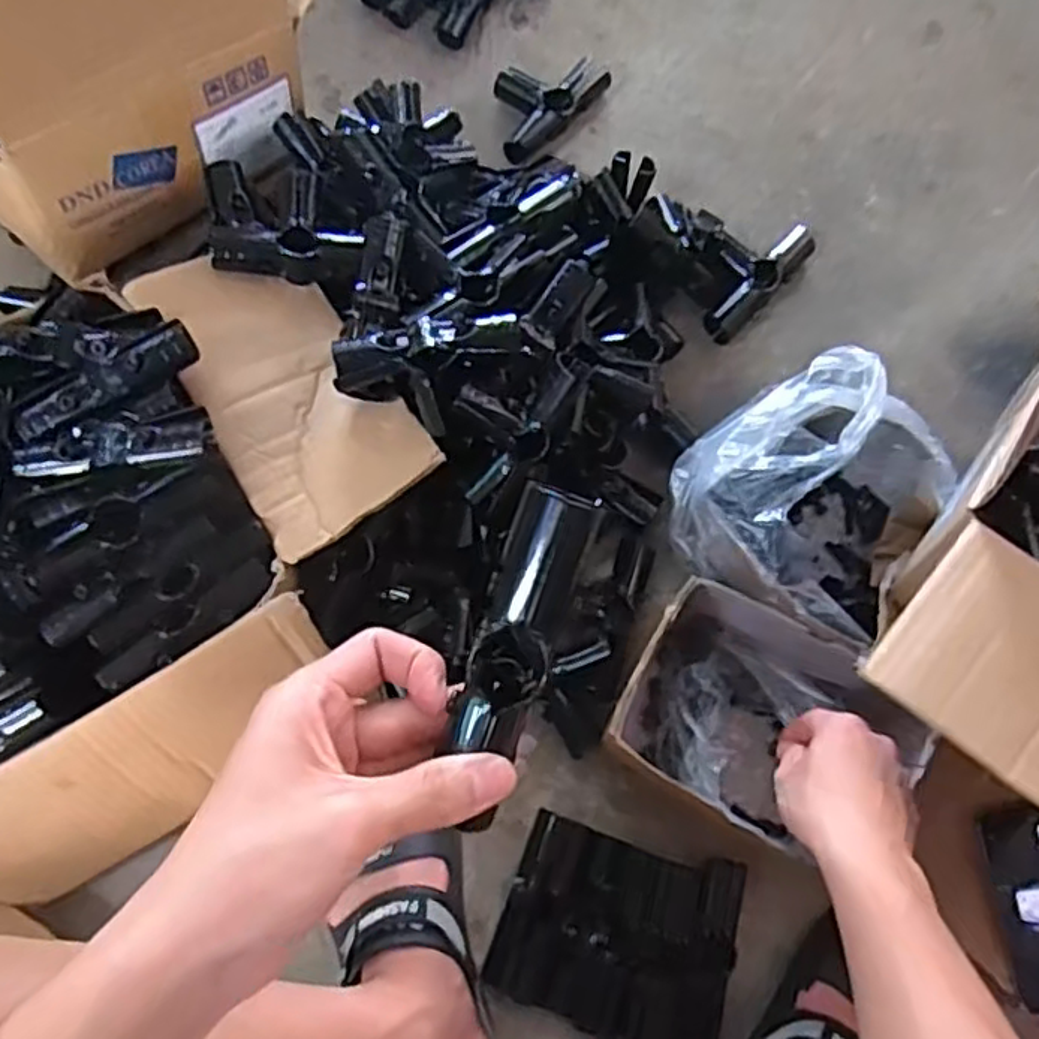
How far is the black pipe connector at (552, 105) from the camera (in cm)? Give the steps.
Edge pixels: (493, 86), (610, 86)
Real size ≈ 11.9 cm
Size in the image = 610 - 493 = 117 px
Focal length ≈ 860 px
Distance from the camera = focal length * real size / size in the image = 860 * 11.9 / 117 = 87.5 cm
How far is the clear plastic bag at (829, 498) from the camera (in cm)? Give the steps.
Edge pixels: (875, 352), (744, 594)
Real size ≈ 22.3 cm
Size in the image = sqrt((875 - 744)^2 + (594 - 352)^2) = 275 px
Distance from the camera = focal length * real size / size in the image = 860 * 22.3 / 275 = 69.7 cm
